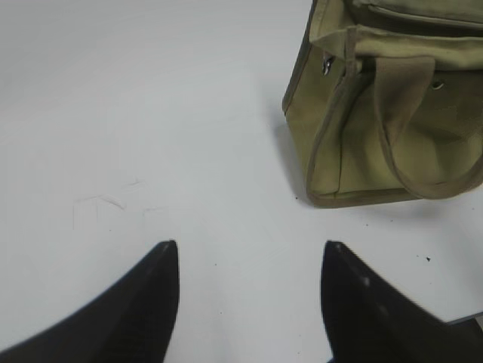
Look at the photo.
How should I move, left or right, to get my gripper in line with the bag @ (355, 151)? right
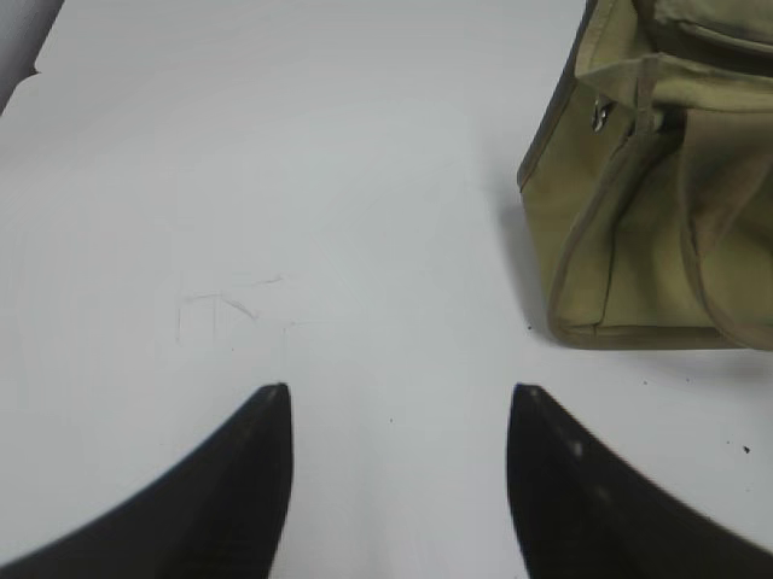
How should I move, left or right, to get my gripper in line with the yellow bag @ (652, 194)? right
